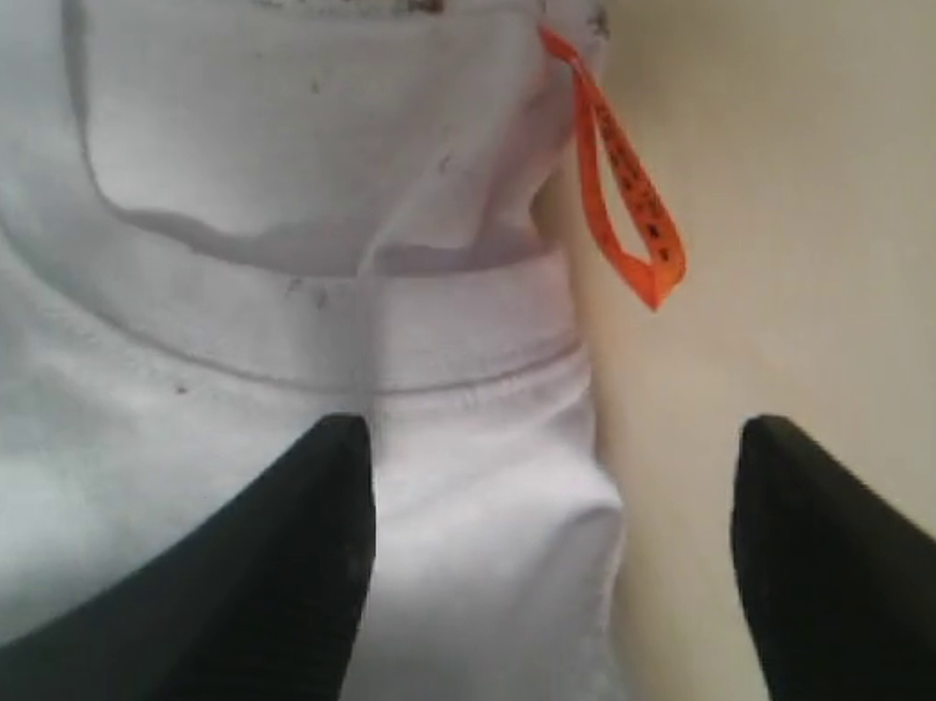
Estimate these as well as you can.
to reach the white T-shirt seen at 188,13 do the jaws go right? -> no
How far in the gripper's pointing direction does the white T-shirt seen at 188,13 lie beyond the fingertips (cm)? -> 10
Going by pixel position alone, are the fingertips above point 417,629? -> yes
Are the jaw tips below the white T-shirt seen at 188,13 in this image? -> yes
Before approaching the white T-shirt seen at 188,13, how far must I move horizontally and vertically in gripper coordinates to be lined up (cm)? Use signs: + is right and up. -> (-8, 5)
